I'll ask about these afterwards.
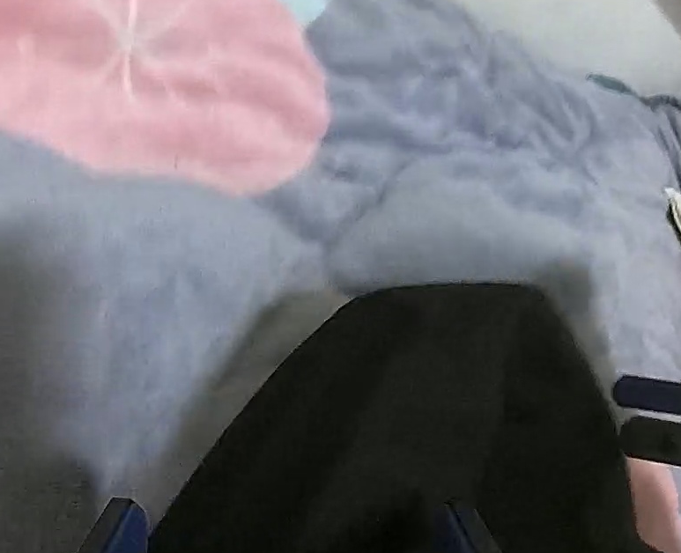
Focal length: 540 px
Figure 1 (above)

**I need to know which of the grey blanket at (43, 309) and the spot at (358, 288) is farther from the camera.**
spot at (358, 288)

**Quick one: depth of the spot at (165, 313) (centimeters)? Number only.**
17.3

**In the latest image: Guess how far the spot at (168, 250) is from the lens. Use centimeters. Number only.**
18.5

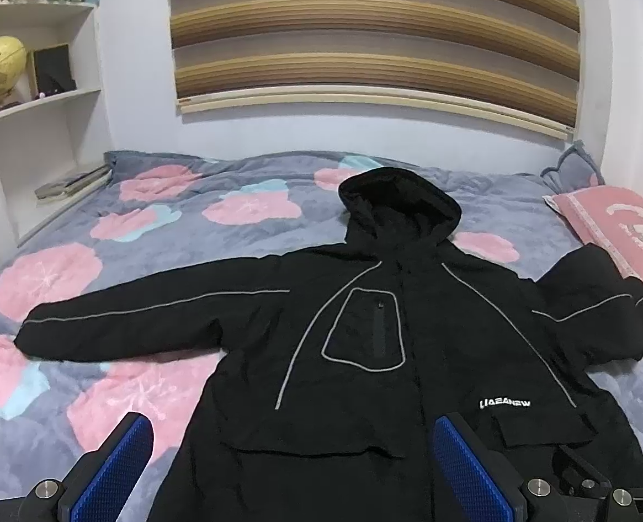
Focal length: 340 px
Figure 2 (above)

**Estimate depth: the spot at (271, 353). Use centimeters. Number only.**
38.9

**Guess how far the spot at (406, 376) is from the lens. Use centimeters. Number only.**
36.7

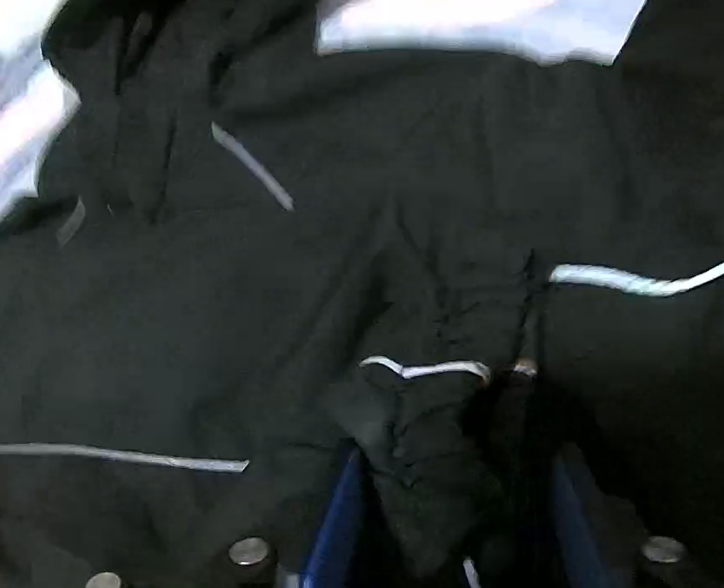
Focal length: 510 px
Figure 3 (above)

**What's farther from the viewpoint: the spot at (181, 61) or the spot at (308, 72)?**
spot at (181, 61)

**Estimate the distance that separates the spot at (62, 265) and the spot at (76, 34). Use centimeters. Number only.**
24.3

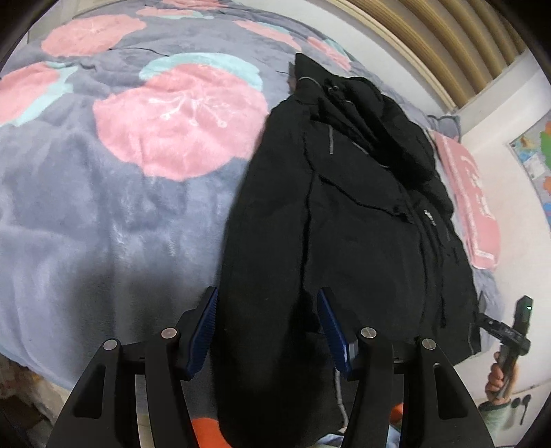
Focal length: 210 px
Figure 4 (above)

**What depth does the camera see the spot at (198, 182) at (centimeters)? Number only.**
13.7

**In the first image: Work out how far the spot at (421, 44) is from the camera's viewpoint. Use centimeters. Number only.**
35.5

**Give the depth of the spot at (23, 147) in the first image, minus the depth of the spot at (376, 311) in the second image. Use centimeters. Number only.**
-31.2

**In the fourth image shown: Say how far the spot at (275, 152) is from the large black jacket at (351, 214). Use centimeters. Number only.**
8.6

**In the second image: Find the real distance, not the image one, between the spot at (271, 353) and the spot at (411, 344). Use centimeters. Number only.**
17.9

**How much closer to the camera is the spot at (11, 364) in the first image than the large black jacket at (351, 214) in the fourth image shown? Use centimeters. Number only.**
4.8

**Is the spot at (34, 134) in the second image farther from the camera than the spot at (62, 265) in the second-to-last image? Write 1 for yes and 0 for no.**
1

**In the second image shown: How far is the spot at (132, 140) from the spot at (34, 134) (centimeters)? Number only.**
38.0

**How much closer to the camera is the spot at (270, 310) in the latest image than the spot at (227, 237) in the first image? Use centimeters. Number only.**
9.4

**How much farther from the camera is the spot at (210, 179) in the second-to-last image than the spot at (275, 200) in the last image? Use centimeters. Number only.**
9.0

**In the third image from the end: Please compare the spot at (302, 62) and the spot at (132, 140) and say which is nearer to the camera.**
spot at (302, 62)

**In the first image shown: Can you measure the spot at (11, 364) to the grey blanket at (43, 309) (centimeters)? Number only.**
2.0

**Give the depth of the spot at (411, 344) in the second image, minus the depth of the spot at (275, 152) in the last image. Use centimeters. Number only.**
25.0

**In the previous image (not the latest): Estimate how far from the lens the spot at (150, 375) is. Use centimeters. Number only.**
19.3

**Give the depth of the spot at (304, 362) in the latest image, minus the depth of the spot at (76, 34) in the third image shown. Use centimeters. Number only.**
-24.8

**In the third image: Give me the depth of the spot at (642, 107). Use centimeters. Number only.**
16.6

